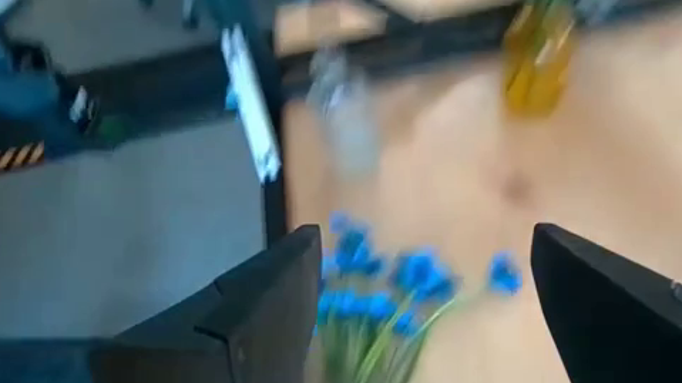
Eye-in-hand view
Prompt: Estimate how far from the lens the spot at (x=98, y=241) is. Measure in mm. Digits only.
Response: 1468

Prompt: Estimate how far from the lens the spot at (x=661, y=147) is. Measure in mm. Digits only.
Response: 425

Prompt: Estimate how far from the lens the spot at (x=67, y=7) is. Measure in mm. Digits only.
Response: 2427

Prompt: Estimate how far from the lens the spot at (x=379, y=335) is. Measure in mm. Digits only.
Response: 380

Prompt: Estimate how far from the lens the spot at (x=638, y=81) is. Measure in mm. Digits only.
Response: 473

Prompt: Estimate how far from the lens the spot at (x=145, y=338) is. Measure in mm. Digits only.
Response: 62

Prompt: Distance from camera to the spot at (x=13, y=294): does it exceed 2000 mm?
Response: No.

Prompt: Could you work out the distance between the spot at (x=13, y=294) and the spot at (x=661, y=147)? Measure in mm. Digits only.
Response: 1627

